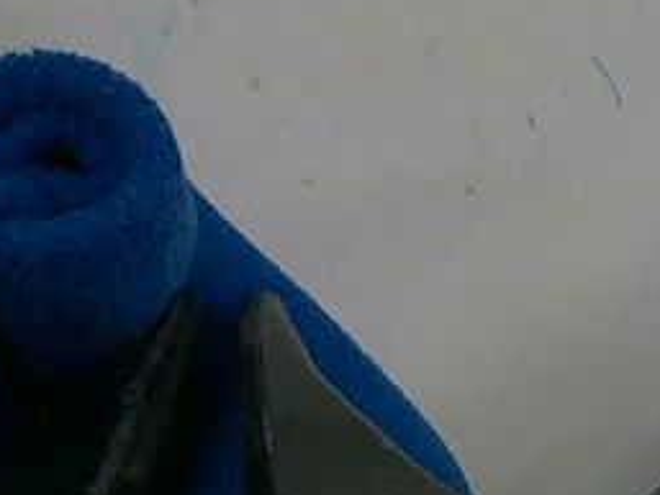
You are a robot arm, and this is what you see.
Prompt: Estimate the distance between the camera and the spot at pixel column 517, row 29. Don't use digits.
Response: twenty-five centimetres

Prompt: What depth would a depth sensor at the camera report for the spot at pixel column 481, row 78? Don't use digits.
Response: twenty-three centimetres

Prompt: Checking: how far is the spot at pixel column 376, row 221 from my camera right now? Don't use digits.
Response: twenty-one centimetres

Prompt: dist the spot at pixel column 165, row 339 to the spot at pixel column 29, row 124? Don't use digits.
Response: three centimetres

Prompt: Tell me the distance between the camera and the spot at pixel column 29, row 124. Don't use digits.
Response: twelve centimetres

